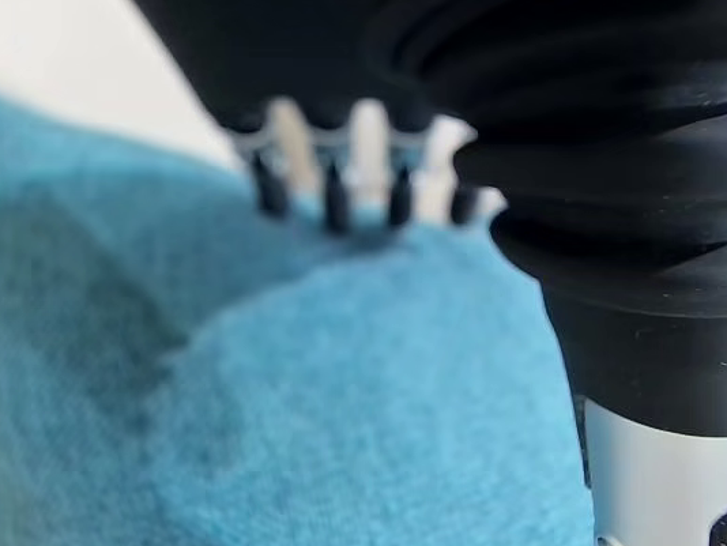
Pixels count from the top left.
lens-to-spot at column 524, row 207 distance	0.068 meters
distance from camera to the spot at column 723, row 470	0.063 meters
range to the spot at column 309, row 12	0.071 meters
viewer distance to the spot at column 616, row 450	0.072 meters
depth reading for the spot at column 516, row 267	0.071 meters
